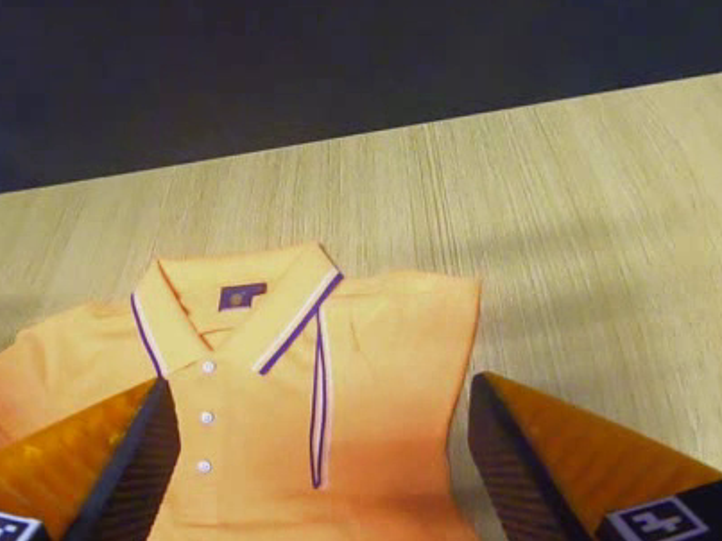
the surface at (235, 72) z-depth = 446 mm
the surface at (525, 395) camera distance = 143 mm
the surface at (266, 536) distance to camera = 313 mm
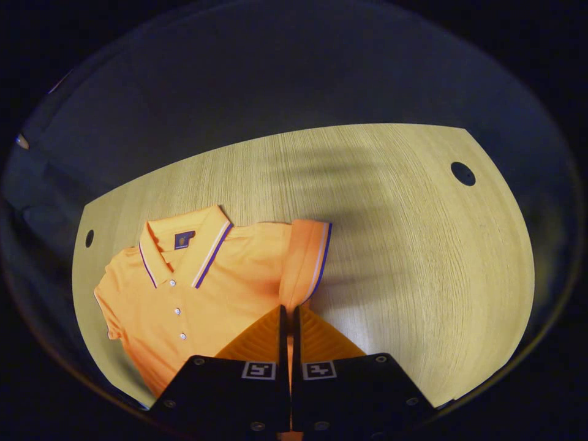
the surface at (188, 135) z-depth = 261 mm
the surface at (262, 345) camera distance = 88 mm
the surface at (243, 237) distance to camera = 229 mm
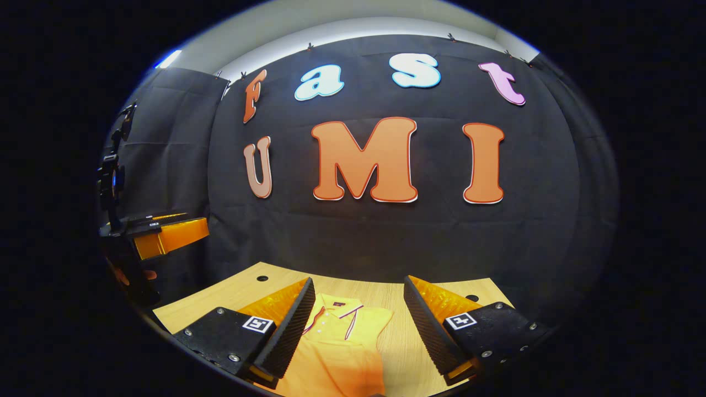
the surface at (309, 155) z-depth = 595 mm
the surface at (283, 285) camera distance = 587 mm
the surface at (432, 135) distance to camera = 473 mm
